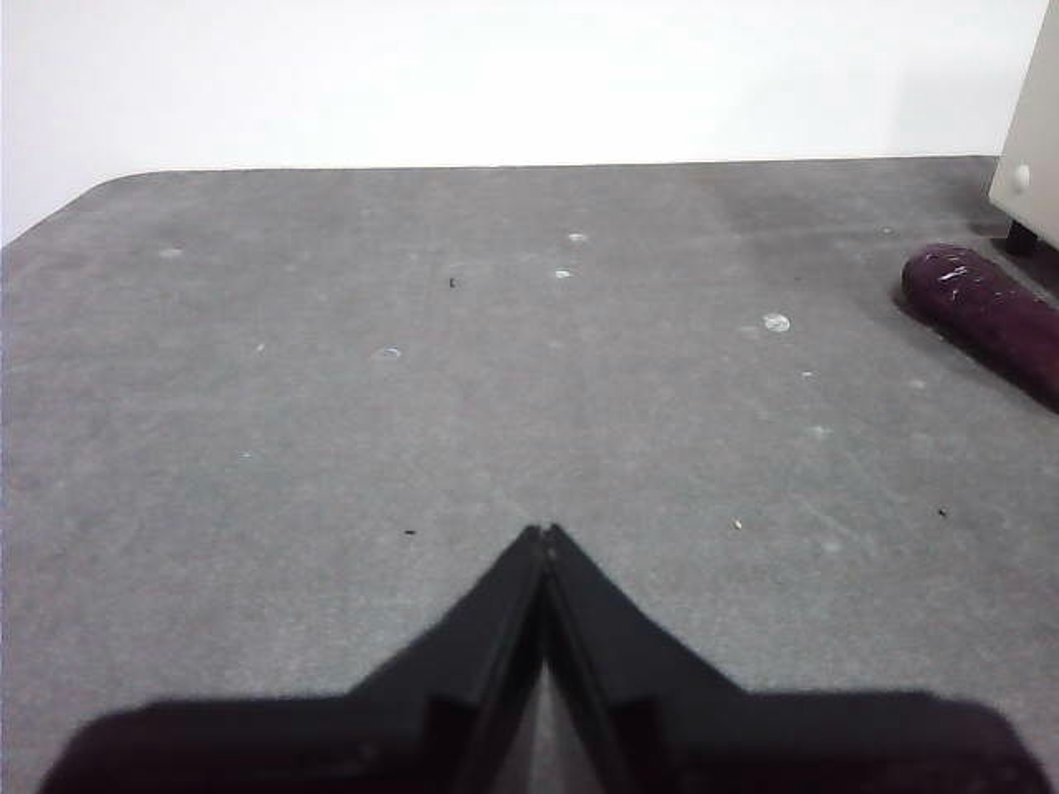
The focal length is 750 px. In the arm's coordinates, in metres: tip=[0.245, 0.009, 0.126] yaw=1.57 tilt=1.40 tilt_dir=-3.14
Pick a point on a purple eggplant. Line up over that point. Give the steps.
Purple eggplant: at (953, 285)
Spot straight below the gripper: below the picture
Offset right in the picture ≈ 0.232 m
Offset up in the picture ≈ 0.312 m
Picture right, in the arm's axes = (cos(yaw), sin(yaw)) = (cos(1.57), sin(1.57)) = (0.001, 1.000)
Picture up, in the arm's axes = (-sin(yaw), cos(yaw)) = (-1.000, 0.001)
Move = offset right × picture right + offset up × picture up = 0.232 × (0.001, 1.000) + 0.312 × (-1.000, 0.001) = (-0.312, 0.232) m
New position = tip + move = (0.245, 0.009) + (-0.312, 0.232) = (-0.067, 0.241) m
Length of the move = √((-0.312)² + 0.232²) = 0.389 m
Lined up to begin with (within 0.02 m)? 0.389 ≥ 0.02, so no
